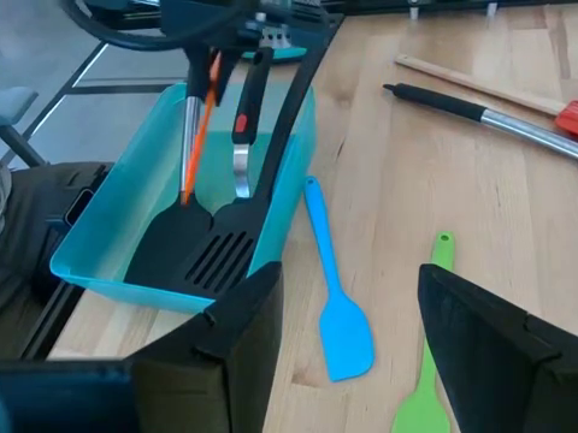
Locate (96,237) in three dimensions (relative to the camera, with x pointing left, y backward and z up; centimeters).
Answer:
(19.3, -40.9, -2.1)

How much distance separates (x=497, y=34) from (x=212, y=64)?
39.2 cm

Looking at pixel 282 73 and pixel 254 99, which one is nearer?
pixel 254 99

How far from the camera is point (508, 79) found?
0.445 metres

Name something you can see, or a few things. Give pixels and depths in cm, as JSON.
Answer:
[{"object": "green spatula", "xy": [424, 385], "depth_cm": 28.3}, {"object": "blue spatula", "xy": [338, 315], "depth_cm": 32.8}, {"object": "teal bin", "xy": [116, 217], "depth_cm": 43.1}]

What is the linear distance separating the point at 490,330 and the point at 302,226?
32.7 cm

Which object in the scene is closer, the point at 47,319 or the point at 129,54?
the point at 47,319

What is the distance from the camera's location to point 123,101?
215.3 cm

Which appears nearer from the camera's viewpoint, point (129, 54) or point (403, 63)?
point (403, 63)

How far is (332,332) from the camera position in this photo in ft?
1.052

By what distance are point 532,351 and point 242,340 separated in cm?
4.7

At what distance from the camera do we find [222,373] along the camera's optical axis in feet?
0.191

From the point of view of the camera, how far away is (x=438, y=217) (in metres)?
0.363

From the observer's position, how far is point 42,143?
6.860 ft

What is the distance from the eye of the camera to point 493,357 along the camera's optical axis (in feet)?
0.222

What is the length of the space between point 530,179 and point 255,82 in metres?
0.295

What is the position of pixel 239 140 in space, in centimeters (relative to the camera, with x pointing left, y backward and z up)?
(5.0, -40.6, 7.9)

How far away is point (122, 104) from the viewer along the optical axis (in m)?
2.148
